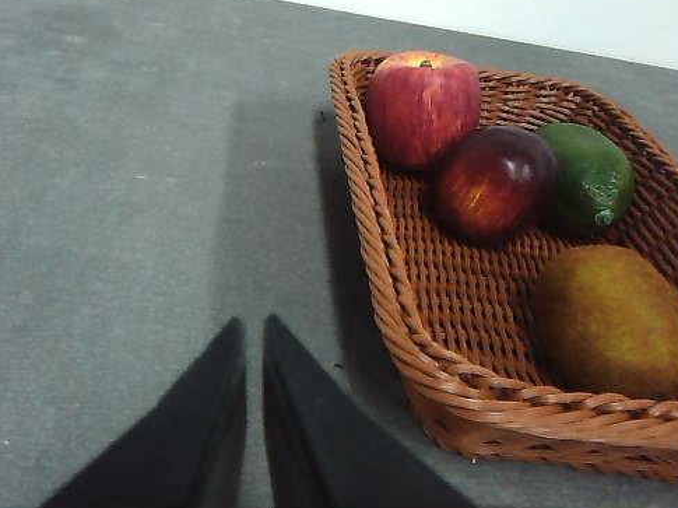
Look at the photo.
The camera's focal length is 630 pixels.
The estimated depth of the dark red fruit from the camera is 321mm.
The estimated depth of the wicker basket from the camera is 236mm.
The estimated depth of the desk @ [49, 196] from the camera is 341mm.
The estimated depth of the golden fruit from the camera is 245mm.
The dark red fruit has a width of 69mm.
